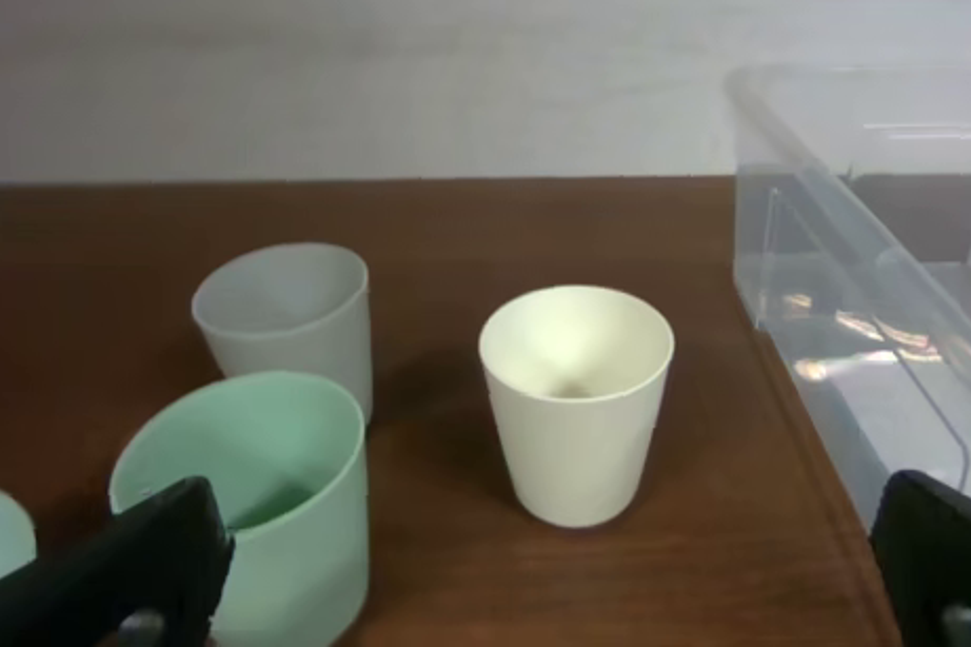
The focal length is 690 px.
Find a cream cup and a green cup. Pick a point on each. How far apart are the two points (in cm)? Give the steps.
Cream cup: pixel (573, 405), depth ≈ 24.2 cm
Green cup: pixel (245, 508), depth ≈ 27.0 cm
Gap across the image ≈ 13.8 cm
Depth gap = 27.0 − 24.2 = 2.8 cm
Total distance = √(gap across the image² + depth gap²) = √(13.8² + 2.8²) = 14.1 cm
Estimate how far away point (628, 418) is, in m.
0.254
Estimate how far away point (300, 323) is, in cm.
35.4
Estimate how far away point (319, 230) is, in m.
0.539
